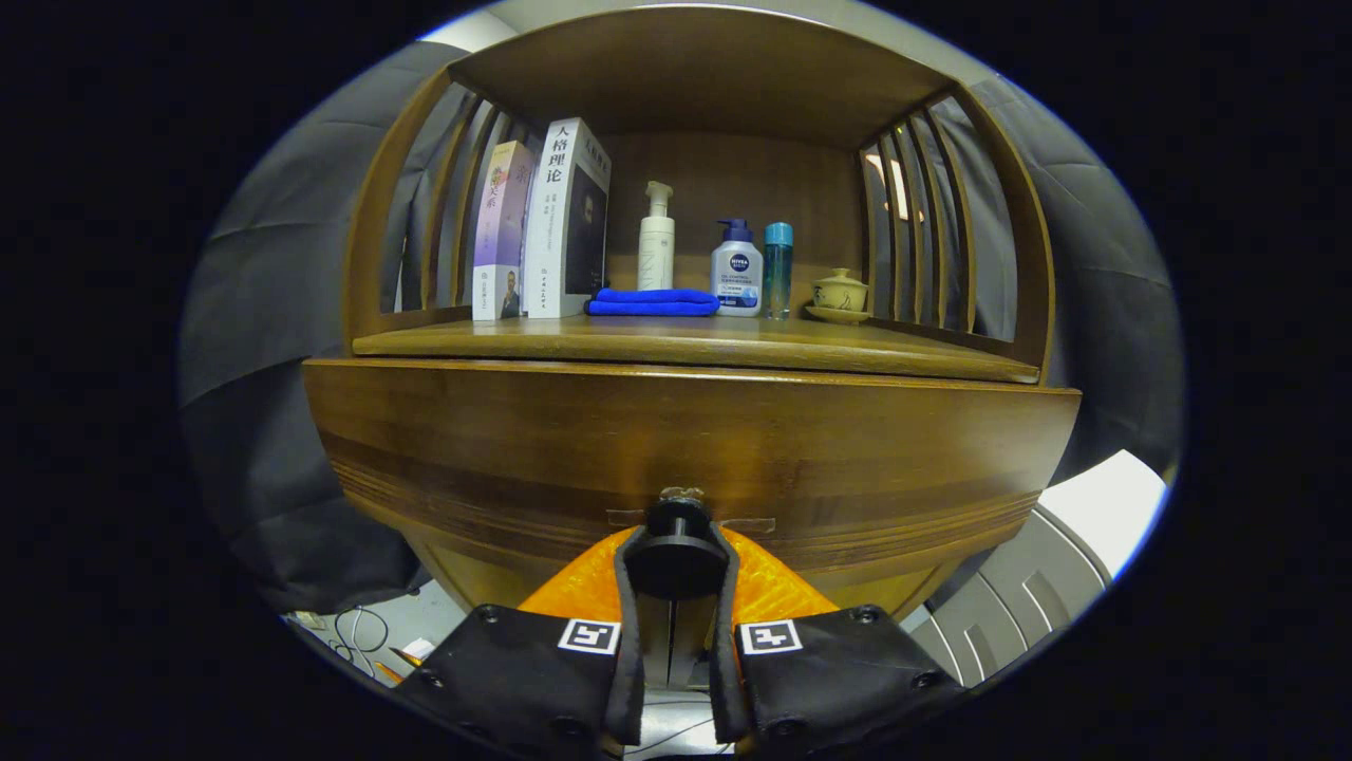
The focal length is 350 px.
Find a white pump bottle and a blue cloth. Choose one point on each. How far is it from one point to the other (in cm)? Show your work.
White pump bottle: pixel (659, 225), depth ≈ 35.7 cm
Blue cloth: pixel (688, 302), depth ≈ 33.5 cm
Offset in the image plane ≈ 12.4 cm
Depth offset = 35.7 − 33.5 = 2.2 cm
Total distance = √(offset in the image plane² + depth offset²) = √(12.4² + 2.2²) = 12.6 cm
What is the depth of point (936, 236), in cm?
26.3
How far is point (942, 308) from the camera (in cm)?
28.4
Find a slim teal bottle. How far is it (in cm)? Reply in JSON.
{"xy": [776, 230], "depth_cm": 35.9}
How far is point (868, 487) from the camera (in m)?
0.14
